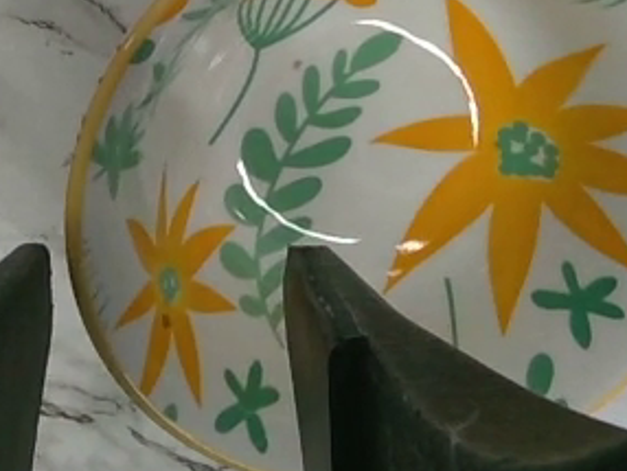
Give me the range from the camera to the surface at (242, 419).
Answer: about 17 cm
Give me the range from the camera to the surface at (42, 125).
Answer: about 19 cm
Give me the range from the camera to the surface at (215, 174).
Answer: about 18 cm
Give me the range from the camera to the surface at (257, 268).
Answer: about 19 cm
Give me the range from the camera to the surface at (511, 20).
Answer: about 18 cm
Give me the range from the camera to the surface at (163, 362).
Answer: about 16 cm
